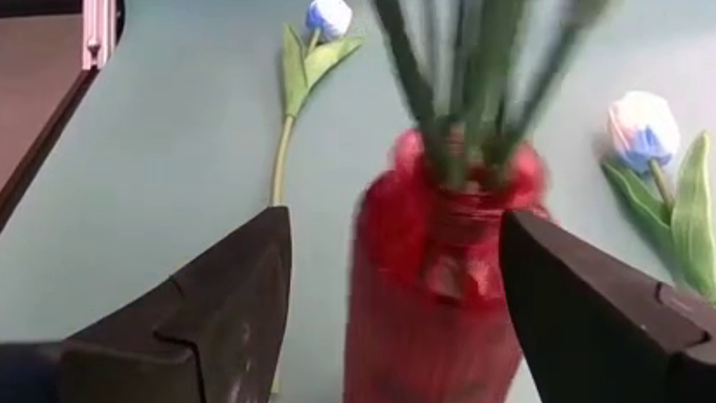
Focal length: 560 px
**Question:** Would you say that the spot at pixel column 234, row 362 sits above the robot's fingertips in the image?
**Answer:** no

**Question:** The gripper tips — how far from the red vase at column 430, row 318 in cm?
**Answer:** 2.7

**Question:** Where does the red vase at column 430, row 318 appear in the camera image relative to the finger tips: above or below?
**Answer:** below

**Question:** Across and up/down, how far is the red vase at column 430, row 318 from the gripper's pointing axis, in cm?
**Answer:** right 0.8, then down 2.5

